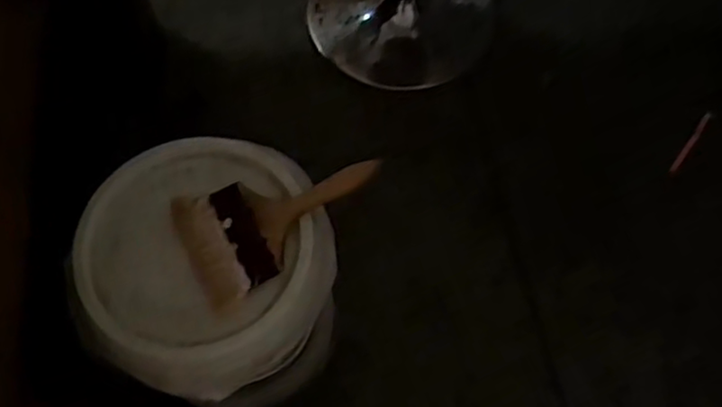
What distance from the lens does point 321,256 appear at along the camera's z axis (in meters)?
0.765

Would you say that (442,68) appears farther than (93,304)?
Yes

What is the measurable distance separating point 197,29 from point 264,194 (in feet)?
2.976

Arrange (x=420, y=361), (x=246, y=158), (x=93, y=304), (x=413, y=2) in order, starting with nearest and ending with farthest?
(x=93, y=304) < (x=246, y=158) < (x=420, y=361) < (x=413, y=2)

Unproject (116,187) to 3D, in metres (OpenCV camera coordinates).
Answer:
(-0.256, -0.016, 0.746)

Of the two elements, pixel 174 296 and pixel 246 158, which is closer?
pixel 174 296

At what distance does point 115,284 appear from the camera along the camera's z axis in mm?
715

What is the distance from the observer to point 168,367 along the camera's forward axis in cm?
71.1

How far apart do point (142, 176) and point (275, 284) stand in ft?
0.629

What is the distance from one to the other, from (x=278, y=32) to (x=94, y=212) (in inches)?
32.04

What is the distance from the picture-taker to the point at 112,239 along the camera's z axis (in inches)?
28.53

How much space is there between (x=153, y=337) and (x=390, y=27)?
37.48 inches

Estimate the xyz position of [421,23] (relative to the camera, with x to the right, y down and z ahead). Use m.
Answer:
(0.122, -0.362, 1.438)

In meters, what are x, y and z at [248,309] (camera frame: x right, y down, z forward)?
(-0.111, 0.104, 0.701)

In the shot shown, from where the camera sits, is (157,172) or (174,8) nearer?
(157,172)

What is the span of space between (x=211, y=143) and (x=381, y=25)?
750 millimetres

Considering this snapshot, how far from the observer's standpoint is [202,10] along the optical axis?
1515 millimetres

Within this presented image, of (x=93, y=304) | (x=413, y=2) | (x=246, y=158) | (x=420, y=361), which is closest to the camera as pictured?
(x=93, y=304)

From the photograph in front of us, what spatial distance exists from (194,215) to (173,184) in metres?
0.049

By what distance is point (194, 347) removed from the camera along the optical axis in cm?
70.8

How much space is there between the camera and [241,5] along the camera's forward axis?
1.461 meters

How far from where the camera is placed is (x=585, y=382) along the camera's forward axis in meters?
1.189

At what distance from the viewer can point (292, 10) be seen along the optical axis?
4.659 ft
